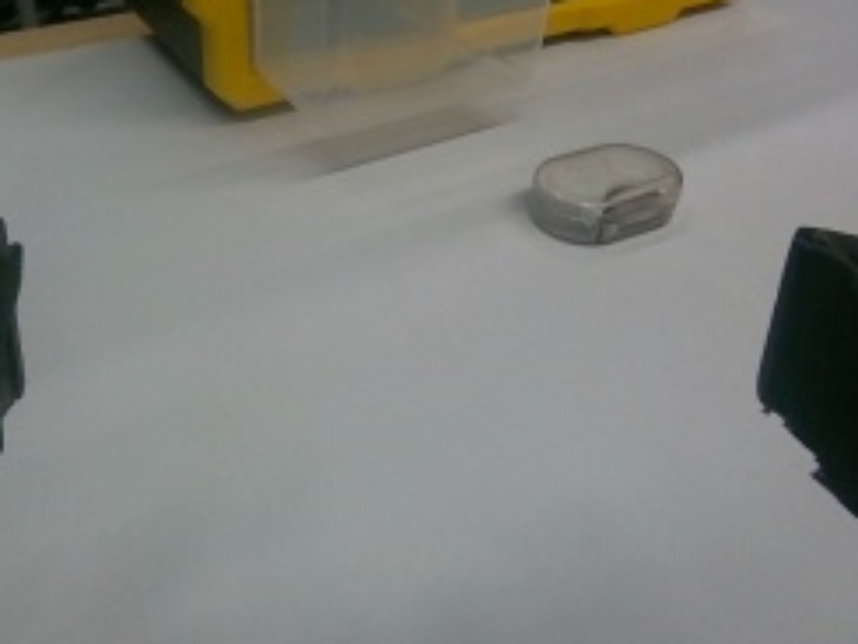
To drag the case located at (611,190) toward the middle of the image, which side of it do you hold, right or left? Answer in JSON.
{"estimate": "left"}

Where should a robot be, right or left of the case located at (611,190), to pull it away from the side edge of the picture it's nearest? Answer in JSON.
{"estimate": "left"}

